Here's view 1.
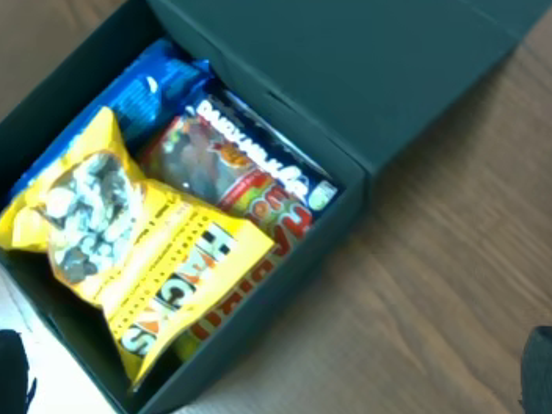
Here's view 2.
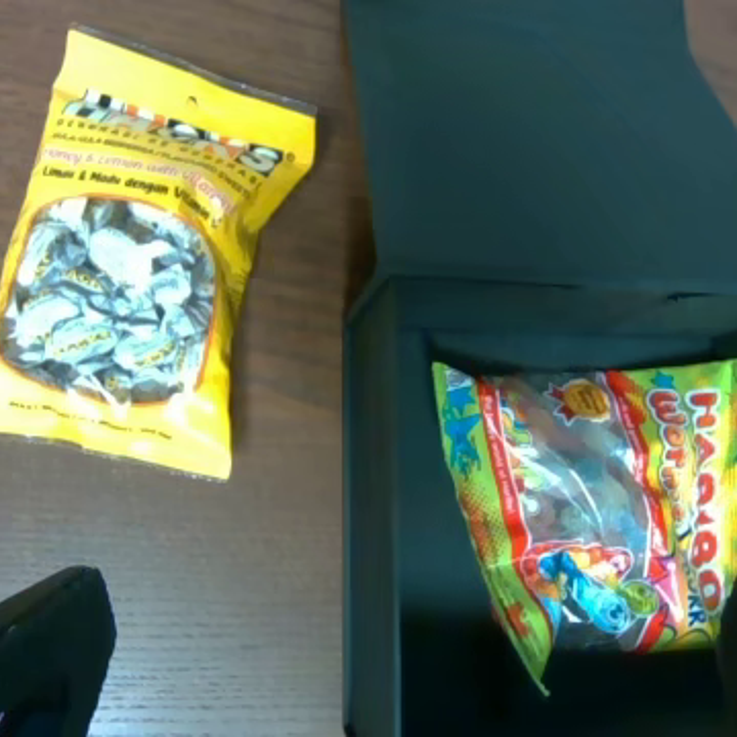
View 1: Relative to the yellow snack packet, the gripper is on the right.
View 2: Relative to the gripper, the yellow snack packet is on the left.
